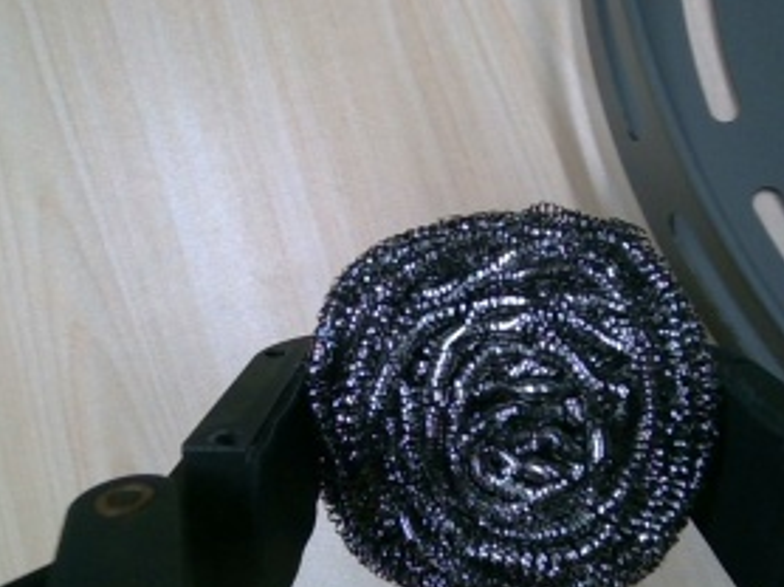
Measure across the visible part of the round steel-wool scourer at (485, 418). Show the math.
True span: about 4.5 cm
Edge pixels: (326, 443), (714, 384)
Span in the image = sqrt((714 - 326)^2 + (443 - 384)^2) = 392 px
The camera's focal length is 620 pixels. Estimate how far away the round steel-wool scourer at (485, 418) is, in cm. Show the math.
Depth = focal length * true span / span in the image = 620 * 4.5 / 392 = 7.1 cm
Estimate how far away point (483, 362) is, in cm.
6.6
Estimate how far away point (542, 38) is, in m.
0.17
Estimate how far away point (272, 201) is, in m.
0.18
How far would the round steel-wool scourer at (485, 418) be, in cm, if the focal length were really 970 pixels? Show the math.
Depth = focal length * true span / span in the image = 970 * 4.5 / 392 = 11.1 cm
